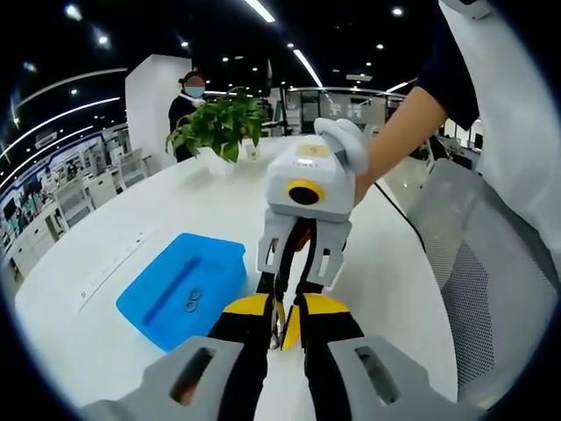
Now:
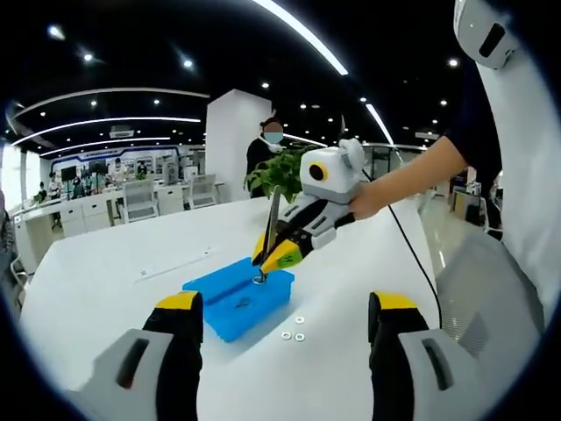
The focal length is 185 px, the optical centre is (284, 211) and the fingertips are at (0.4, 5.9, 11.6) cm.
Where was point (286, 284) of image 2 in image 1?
[236, 258]
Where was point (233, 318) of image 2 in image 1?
[183, 323]
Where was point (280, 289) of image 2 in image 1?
[231, 266]
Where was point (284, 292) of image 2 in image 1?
[237, 269]
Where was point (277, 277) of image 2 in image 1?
[223, 251]
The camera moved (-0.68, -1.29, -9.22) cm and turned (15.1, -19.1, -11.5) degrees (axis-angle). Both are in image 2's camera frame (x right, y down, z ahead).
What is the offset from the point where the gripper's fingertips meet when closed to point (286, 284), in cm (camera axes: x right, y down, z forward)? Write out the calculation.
In image 1: (236, 258)
Lens distortion: too large to triangulate
Estimated depth ≈ 29.9 cm
Right of the camera ≈ 0.3 cm
Down from the camera ≈ 12.4 cm
From the fingertips = (right, down, depth) - fingertips = (0.3, 12.4, 29.9) - (0.4, 5.9, 11.6) = (-0.1, 6.5, 18.3) cm
Would the fingertips close on that exact spot? no
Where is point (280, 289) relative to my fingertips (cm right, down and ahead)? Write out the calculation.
In image 1: (231, 266)
Lens distortion: too large to triangulate
Estimated depth ≈ 29.1 cm
Right of the camera ≈ -0.5 cm
Down from the camera ≈ 13.1 cm
From the fingertips = (right, down, depth) - fingertips = (-0.5, 13.1, 29.1) - (0.4, 5.9, 11.6) = (-0.9, 7.2, 17.5) cm
Would the fingertips close on that exact spot? no
